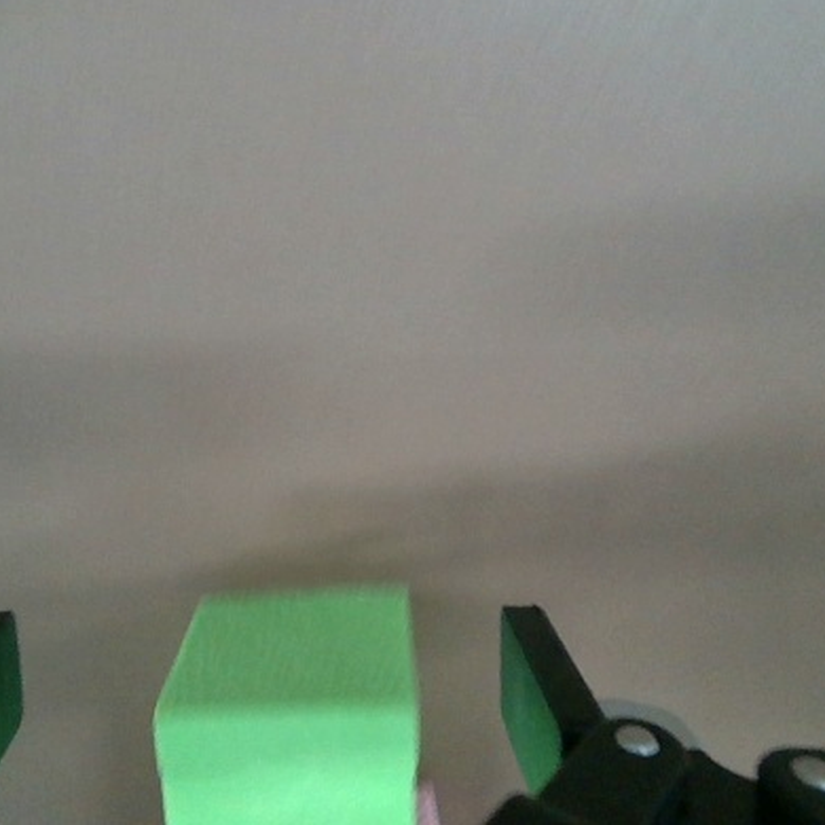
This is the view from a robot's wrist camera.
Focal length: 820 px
**Question:** how far from the green block at (x=286, y=720) are the gripper tips right now
**Answer:** About 2.1 centimetres.

